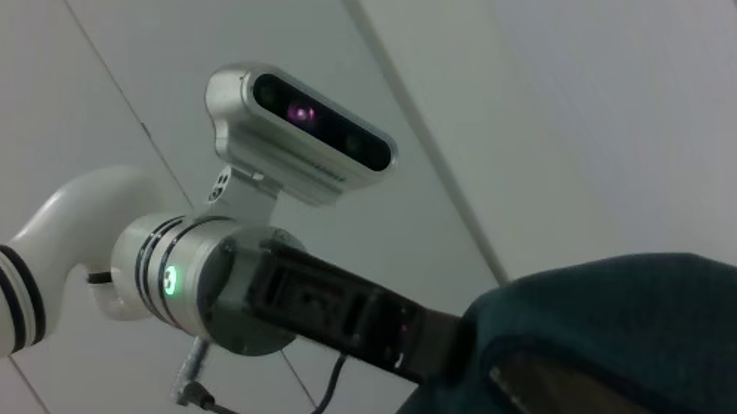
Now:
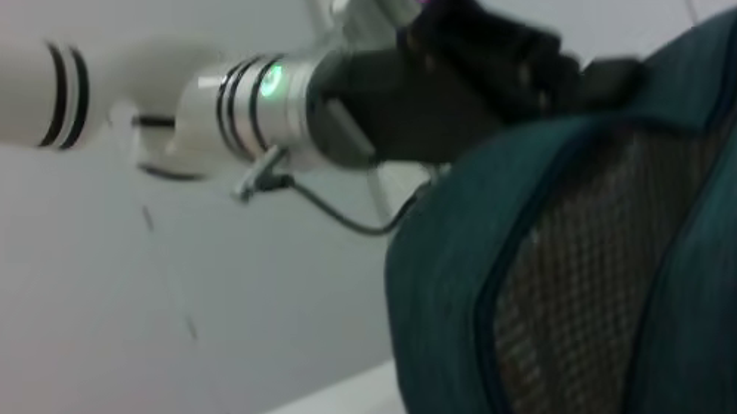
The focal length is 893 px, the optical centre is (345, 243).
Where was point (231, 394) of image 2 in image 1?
[336, 407]
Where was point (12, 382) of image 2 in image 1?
out of view
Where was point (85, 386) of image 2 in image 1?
out of view
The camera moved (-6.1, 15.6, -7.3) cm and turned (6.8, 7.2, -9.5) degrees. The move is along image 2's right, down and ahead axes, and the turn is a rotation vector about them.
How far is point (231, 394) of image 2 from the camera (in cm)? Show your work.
Match in image 1: (336, 407)
Lens distortion: small
With the camera's turn undone = (336, 407) rotated by (-6.8, -7.2, 9.5) degrees = (184, 508)
Shift in y = 508 − 394 = 114 px
Pixels from centre = 508 − 243 = 265 px
Depth = (focal length × move down − pixels from centre × move ahead) / shift = (893 × 15.6 − 265 × (-7.3)) / 114 = (13930.8 − (-1934.5)) / 114 = 15865.3 / 114 = 139.2 cm
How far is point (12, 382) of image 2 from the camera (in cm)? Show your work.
Match in image 1: out of view, so can't triangulate
Depth ≈ 130.9 cm
